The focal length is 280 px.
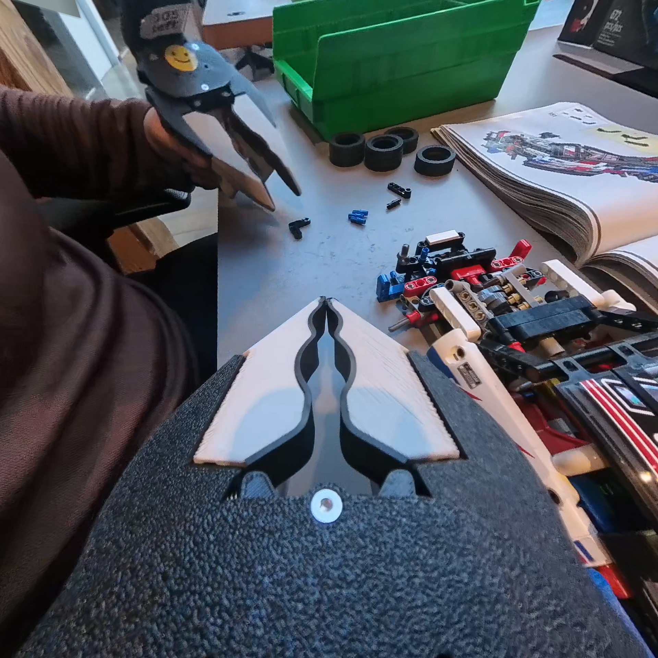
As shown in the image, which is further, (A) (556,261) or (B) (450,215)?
(B) (450,215)

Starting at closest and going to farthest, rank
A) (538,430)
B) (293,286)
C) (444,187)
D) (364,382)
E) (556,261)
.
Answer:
(364,382) → (538,430) → (556,261) → (293,286) → (444,187)

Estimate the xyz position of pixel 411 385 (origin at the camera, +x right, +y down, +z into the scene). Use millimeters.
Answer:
(25, 17, 84)

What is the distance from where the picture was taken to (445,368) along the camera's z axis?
14.3 centimetres

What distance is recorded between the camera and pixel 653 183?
0.704 feet

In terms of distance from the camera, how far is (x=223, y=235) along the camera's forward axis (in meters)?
0.28

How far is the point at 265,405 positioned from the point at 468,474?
5.2cm

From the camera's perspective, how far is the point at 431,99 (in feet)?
1.22

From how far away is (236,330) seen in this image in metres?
0.22

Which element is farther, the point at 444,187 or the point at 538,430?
the point at 444,187

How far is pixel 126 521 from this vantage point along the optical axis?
52 mm

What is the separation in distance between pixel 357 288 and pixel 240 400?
0.17 meters

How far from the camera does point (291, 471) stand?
7.3 centimetres

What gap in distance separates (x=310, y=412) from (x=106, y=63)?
5495mm

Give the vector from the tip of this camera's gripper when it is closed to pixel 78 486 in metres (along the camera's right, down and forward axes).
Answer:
(-0.155, 0.111, 0.018)

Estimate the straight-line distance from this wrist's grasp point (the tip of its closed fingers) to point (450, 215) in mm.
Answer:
193

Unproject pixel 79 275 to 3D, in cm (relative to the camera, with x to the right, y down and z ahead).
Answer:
(-20.3, -4.3, 22.5)

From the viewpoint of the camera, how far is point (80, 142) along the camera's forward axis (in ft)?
0.95

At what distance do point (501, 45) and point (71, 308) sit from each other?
546 millimetres

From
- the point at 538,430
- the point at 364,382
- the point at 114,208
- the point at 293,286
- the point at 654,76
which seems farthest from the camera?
the point at 654,76

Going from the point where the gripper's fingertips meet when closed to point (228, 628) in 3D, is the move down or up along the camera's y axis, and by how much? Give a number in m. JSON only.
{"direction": "down", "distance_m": 0.055}

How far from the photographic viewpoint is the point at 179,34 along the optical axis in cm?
24.1

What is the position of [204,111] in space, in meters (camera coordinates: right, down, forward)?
(-0.115, -0.200, 0.255)

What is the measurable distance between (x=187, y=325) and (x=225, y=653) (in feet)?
1.07

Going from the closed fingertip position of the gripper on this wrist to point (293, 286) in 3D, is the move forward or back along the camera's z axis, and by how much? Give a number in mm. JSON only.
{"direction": "forward", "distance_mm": 84}

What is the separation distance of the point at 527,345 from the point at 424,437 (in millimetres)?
108

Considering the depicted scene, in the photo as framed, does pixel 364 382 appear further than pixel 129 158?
No
